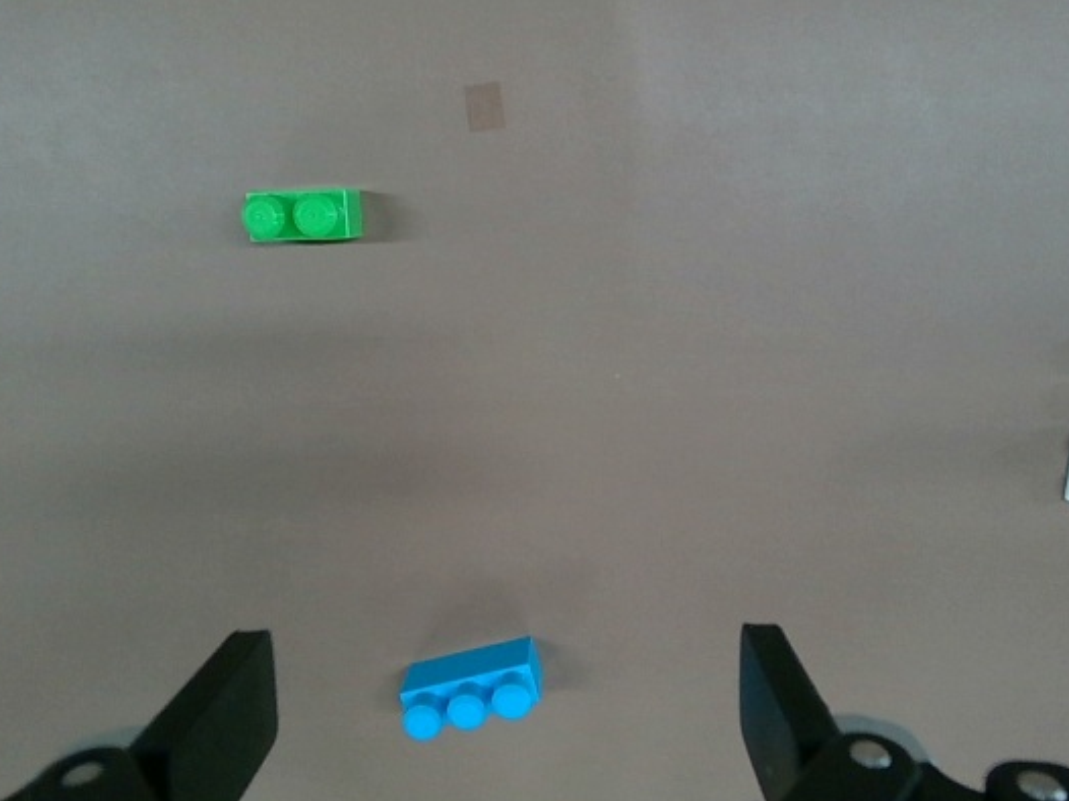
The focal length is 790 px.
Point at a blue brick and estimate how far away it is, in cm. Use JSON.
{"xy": [458, 690], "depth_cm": 54.9}
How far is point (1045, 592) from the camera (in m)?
0.58
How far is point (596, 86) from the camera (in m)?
0.52
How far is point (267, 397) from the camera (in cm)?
55.1
